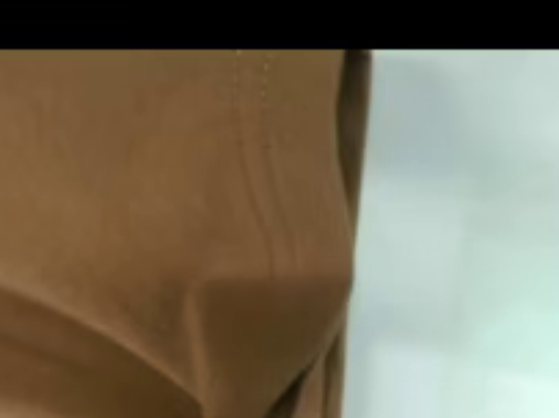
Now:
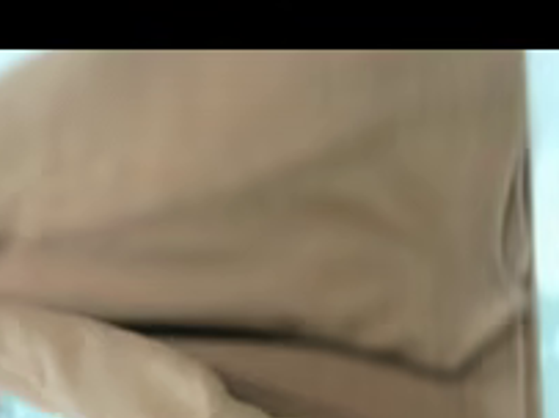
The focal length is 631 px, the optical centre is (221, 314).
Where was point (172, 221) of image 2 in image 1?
out of view
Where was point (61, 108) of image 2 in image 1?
out of view
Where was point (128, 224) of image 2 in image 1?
out of view
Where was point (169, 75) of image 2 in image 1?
out of view
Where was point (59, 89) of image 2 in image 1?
out of view
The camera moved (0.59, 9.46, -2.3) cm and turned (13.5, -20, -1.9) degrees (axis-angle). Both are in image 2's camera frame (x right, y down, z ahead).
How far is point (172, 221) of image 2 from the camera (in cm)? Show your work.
Same point in image 1: out of view, so can't triangulate
Estimated depth ≈ 29.1 cm
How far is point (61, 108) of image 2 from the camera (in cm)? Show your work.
Same point in image 1: out of view, so can't triangulate
Estimated depth ≈ 31.3 cm
